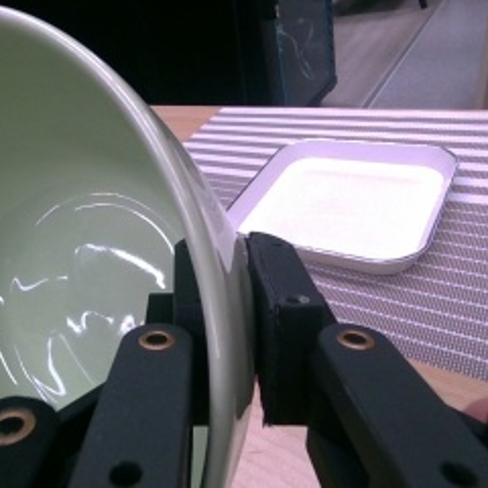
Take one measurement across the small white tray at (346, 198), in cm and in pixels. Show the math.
True size ≈ 14.8 cm
Opposite edges: (261, 172), (436, 219)
Size in the image = √((436 − 261)² + (219 − 172)²) = 181 px
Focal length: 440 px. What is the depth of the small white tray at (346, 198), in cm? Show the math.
Distance = focal length × true size / size in the image = 440 × 14.8 / 181 = 36.0 cm
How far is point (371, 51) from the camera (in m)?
2.294
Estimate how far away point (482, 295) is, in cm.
26.0
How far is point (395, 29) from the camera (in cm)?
246.5
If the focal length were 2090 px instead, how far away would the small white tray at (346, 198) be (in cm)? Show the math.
Distance = focal length × true size / size in the image = 2090 × 14.8 / 181 = 170.9 cm
